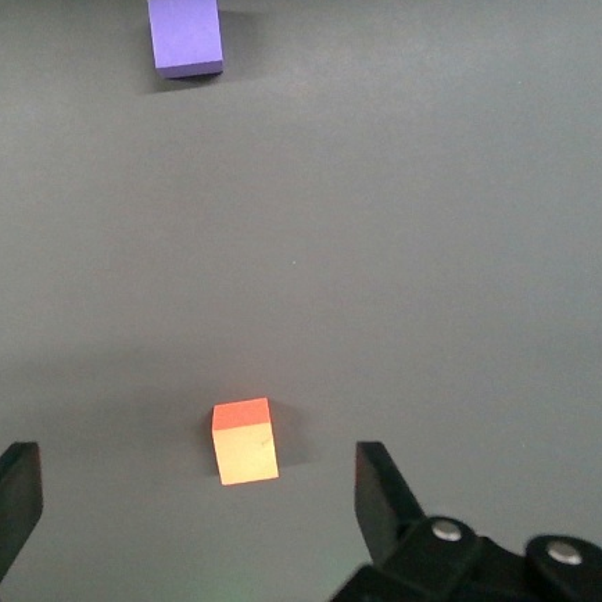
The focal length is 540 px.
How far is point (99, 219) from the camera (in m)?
0.566
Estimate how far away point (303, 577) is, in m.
0.642
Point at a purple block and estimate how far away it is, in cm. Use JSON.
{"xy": [186, 40], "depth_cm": 47.4}
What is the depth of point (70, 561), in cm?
64.3
